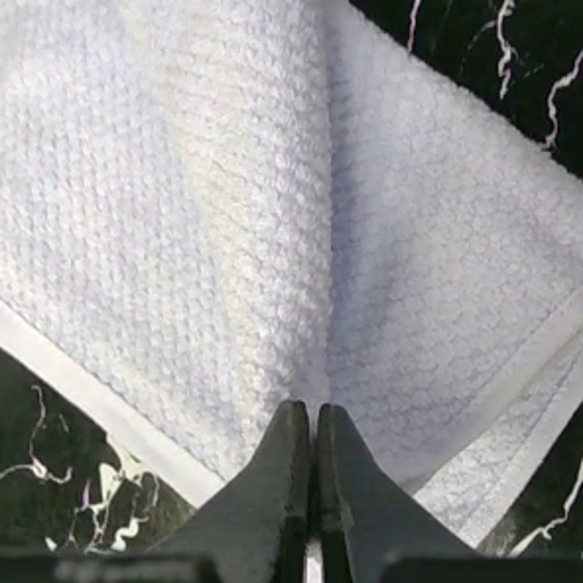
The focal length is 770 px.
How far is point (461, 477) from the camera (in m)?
0.203
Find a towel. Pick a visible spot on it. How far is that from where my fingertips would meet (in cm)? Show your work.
Where the fingertips would meet: at (313, 424), depth ≈ 14.9 cm
Towel: at (190, 73), depth ≈ 19.1 cm
Ahead = object depth − fingertip depth = 19.1 − 14.9 = 4.2 cm
Right of the fingertips ≈ -3.1 cm
Down from the fingertips ≈ -8.1 cm
Straight-line distance = √(ahead² + right² + down²) = √(4.2² + (-3.1)² + (-8.1)²) = 9.6 cm
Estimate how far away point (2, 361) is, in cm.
26.0
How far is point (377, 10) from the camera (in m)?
0.214
